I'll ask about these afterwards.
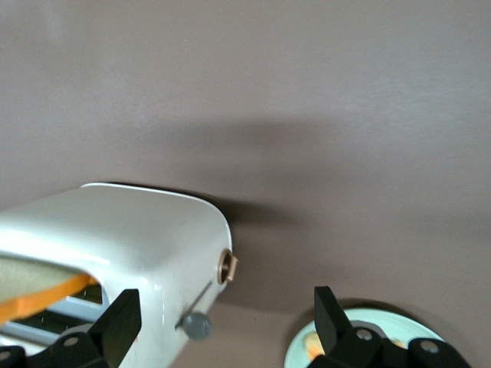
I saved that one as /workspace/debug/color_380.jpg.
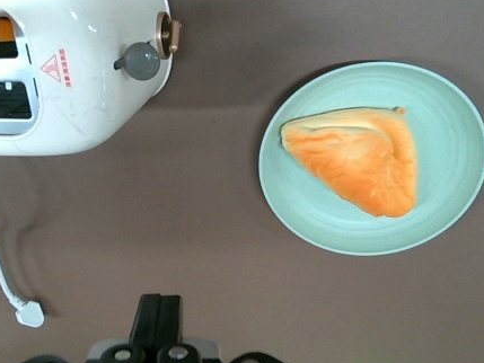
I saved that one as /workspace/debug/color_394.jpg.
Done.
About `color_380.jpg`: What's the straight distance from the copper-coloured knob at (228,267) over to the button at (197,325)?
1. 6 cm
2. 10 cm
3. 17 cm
2.
